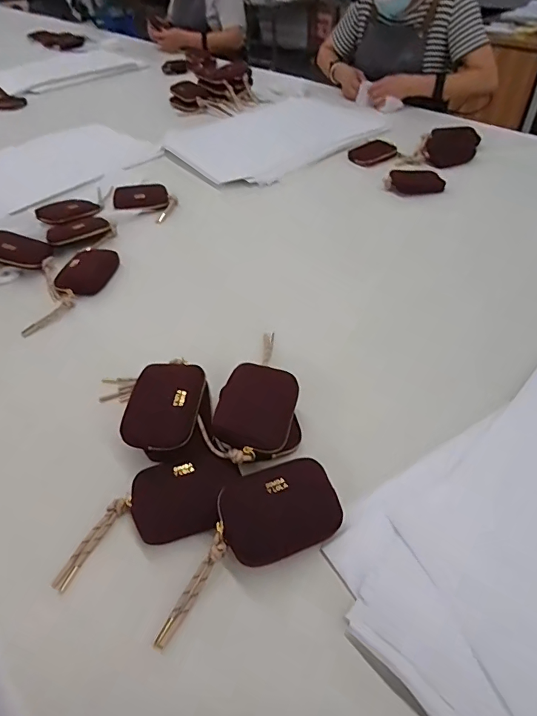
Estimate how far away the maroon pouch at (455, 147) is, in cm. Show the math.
Opposite edges: (424, 144), (479, 144)
Physical size: about 13.1 cm
Size in the image = 479 - 424 = 55 px
Focal length: about 430 px
Distance = focal length * physical size / size in the image = 430 * 13.1 / 55 = 102.4 cm
